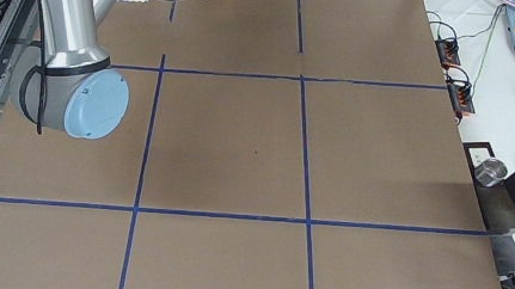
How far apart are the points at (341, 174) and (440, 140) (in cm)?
28.4
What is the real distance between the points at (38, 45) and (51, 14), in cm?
16.4
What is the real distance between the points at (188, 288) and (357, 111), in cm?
61.6
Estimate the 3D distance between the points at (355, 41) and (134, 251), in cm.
84.9
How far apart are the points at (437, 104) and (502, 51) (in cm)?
44.2
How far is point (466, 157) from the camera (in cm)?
110.9
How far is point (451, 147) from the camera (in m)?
1.116
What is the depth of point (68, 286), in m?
0.930
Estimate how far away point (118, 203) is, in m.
1.033
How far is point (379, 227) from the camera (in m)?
0.999
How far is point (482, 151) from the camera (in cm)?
114.9
